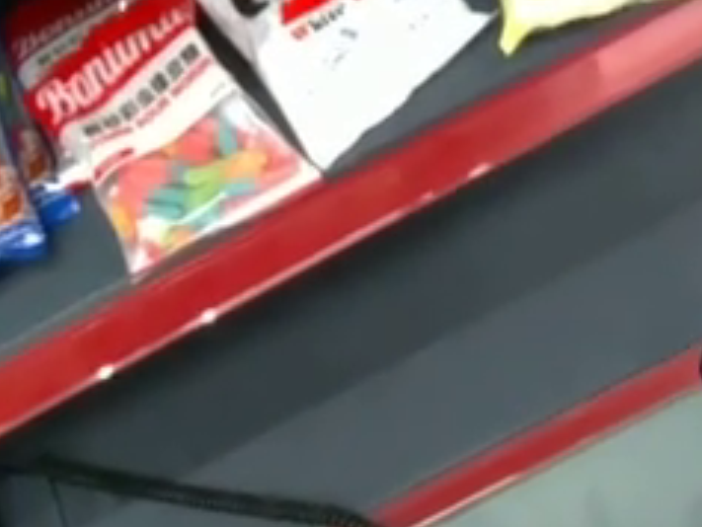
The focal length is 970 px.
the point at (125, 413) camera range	982 millimetres
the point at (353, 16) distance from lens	616 millimetres
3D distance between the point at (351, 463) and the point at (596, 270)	299 millimetres
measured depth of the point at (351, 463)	918 millimetres
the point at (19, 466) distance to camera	969 millimetres
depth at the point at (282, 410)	954 millimetres
